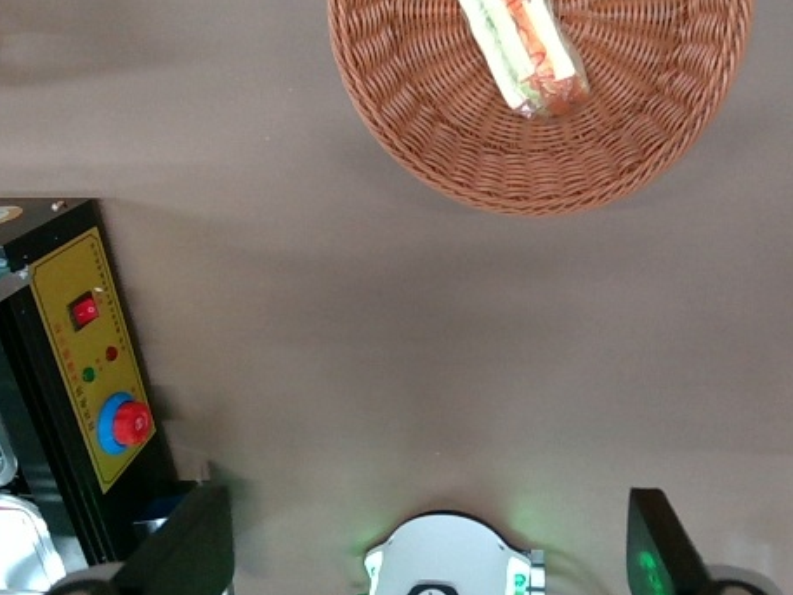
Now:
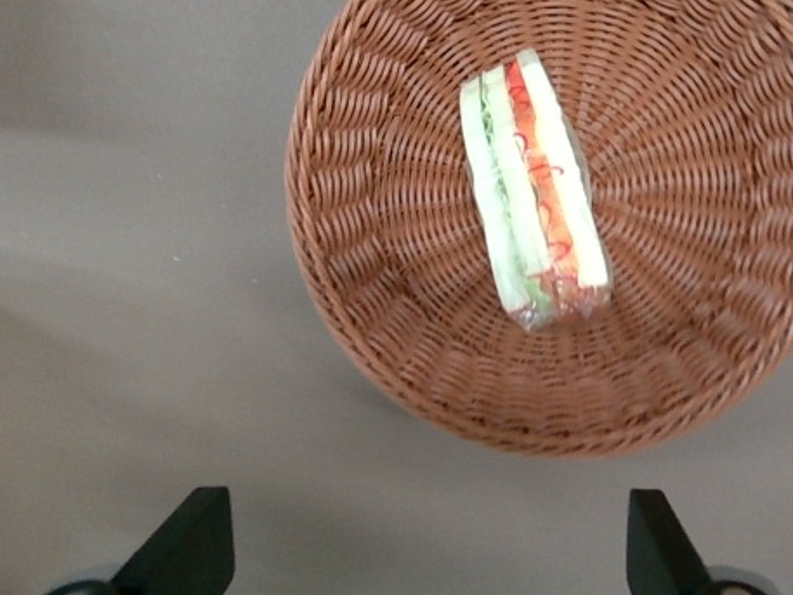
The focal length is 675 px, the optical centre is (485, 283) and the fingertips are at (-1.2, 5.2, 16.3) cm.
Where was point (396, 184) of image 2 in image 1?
[413, 39]
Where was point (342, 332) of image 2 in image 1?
[404, 158]
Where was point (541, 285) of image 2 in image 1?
[531, 85]
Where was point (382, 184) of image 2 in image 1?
[403, 42]
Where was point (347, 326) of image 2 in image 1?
[407, 153]
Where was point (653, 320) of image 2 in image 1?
[628, 95]
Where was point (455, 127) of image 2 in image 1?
out of view
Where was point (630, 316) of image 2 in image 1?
[610, 96]
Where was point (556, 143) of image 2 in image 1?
out of view
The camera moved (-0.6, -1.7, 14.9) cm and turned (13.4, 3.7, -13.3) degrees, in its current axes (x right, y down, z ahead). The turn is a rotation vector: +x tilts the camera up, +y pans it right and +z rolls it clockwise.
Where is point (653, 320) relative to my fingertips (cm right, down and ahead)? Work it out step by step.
In image 1: (628, 95)
Lens distortion: small
Without the rotation = (628, 95) rotated by (-13.4, -3.7, 13.3) degrees = (599, 288)
Disparity in x = 599 − 653 = -54 px
Pixels from centre = 599 − 485 = 114 px
Depth = (focal length × move right − pixels from centre × move ahead) / disparity = (675 × (-0.6) − 114 × 14.9) / (-54) = (-405 − 1698.6) / (-54) = -2103.6 / (-54) = 39.0 cm
Right of the camera = (x − centre x) × depth / focal length = (653 − 485) × 39.0 / 675 = 9.7 cm
Down from the camera = (y − centre y) × depth / focal length = (320 − 283) × 39.0 / 675 = 2.1 cm
From the fingertips = (right, down, depth) − fingertips = (9.7, 2.1, 39.0) − (-1.2, 5.2, 16.3) = (10.9, -3.1, 22.7) cm
Would the fingertips close on that exact spot? no
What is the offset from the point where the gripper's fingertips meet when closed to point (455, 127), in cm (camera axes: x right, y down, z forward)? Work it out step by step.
In image 1: out of view, so can't triangulate
Depth by eye ≈ 38.4 cm
Right of the camera = (x − centre x) × depth / focal length = (455 − 485) × 38.4 / 675 = -1.7 cm
Down from the camera = (y − centre y) × depth / focal length = (127 − 283) × 38.4 / 675 = -8.9 cm
From the fingertips = (right, down, depth) − fingertips = (-1.7, -8.9, 38.4) − (-1.2, 5.2, 16.3) = (-0.5, -14.1, 22.1) cm
Would the fingertips close on that exact spot? no
